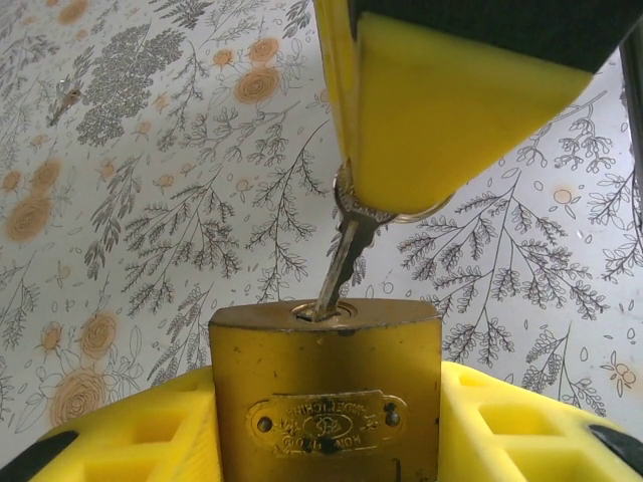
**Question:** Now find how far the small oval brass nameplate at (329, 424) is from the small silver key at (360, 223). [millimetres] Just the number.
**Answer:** 41

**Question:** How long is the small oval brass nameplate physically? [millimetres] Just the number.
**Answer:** 32

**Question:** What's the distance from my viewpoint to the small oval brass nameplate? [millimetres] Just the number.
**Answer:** 77

